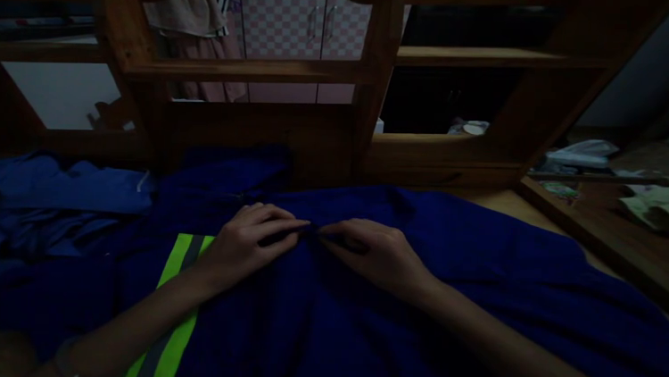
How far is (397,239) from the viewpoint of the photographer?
301mm

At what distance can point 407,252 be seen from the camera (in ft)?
0.98

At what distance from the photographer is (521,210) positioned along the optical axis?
0.54m

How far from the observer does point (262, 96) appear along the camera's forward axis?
5.195 feet

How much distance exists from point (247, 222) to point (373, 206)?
195 mm

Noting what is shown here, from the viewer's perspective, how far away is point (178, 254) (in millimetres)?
318

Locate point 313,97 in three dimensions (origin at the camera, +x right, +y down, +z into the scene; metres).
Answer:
(-0.127, -0.732, 1.616)

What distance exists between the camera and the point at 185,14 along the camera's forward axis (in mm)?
877

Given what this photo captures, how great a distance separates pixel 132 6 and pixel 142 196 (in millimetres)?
361

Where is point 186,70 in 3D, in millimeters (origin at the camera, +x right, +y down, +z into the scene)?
(-205, -217, 333)

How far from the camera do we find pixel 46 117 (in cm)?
68.8

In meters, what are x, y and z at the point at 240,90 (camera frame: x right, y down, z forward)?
(-0.504, -0.705, 1.367)

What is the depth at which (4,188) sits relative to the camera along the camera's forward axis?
11.35 inches

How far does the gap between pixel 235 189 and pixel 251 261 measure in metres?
0.14

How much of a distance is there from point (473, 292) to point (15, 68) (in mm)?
1163

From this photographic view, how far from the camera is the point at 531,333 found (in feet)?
1.03
